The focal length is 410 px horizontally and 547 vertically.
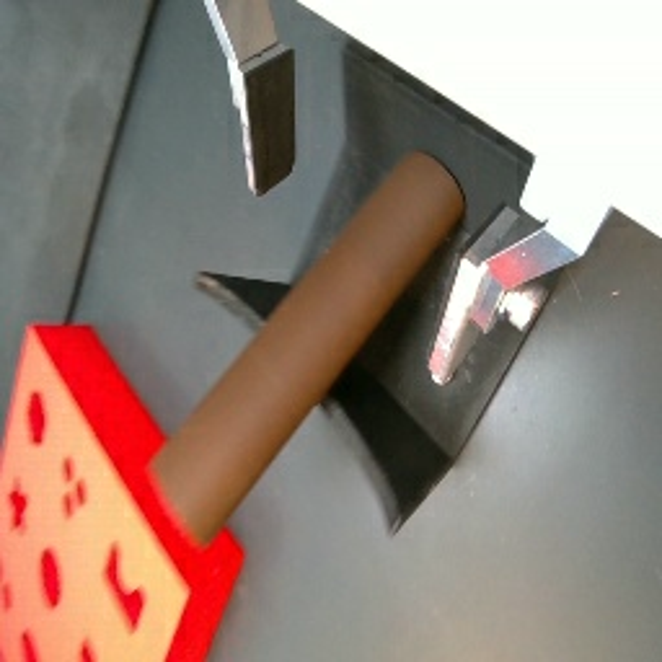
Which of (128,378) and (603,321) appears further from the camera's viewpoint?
(128,378)

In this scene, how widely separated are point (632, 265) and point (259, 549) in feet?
0.772

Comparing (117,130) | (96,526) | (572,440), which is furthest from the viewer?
(117,130)

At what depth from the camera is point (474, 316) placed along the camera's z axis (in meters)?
0.120

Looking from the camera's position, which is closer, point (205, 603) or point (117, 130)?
point (205, 603)

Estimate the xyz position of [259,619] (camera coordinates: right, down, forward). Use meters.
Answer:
(-0.042, 0.143, 0.268)

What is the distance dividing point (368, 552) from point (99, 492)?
188 mm

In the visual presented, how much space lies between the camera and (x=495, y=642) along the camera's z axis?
0.623 feet

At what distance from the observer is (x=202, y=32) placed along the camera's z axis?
292 mm

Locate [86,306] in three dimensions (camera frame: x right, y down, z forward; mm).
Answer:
(-222, -19, 376)

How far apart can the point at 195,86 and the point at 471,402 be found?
9.97 inches

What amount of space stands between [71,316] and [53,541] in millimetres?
158

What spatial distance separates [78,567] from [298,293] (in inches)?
10.04

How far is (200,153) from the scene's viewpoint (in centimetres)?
29.4

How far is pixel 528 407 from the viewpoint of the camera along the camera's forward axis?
0.182m

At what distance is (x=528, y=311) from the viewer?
175 mm

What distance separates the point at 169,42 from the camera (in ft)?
1.022

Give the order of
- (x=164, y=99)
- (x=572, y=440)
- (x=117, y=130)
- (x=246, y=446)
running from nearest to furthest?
(x=246, y=446)
(x=572, y=440)
(x=164, y=99)
(x=117, y=130)

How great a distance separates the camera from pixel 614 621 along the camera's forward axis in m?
0.166

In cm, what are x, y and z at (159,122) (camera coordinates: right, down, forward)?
(-13.0, -12.5, 31.8)

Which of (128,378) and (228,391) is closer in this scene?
(228,391)

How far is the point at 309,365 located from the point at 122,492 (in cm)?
18.0

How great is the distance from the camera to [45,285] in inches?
14.60
